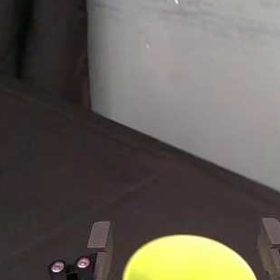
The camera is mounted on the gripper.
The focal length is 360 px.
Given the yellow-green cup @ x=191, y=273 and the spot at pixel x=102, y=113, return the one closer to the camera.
Comparing how far the yellow-green cup @ x=191, y=273 and the spot at pixel x=102, y=113 are from the camera, the nearer is the yellow-green cup @ x=191, y=273.
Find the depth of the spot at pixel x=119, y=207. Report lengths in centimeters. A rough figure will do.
Looking through the camera, the spot at pixel x=119, y=207 is about 39 cm away.
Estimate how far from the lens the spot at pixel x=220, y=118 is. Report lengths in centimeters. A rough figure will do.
Relative to the camera, the spot at pixel x=220, y=118 sits at a depth of 78 cm.
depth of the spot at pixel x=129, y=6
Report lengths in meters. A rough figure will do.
The estimated depth of the spot at pixel x=129, y=6 from the camera is 0.89 m.
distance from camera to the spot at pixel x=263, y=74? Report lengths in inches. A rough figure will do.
Measured from the camera, the spot at pixel x=263, y=74 is 27 in away.
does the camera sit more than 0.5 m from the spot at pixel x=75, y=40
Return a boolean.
True
